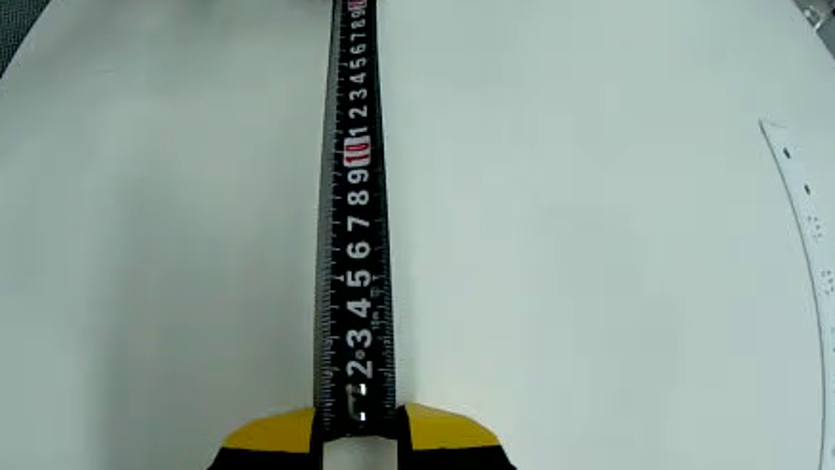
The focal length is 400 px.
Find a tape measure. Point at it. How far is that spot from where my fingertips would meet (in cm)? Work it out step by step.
Where the fingertips would meet: at (379, 400), depth ≈ 12.5 cm
Tape measure: at (356, 386), depth ≈ 11.3 cm
Forward = object depth − fingertip depth = 11.3 − 12.5 = -1.2 cm
Right of the fingertips ≈ -0.7 cm
Down from the fingertips ≈ -1.1 cm
Total distance = √(forward² + right² + down²) = √((-1.2)² + (-0.7)² + (-1.1)²) = 1.8 cm
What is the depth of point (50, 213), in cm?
15.4
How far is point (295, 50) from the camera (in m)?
0.193
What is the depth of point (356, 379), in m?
0.114
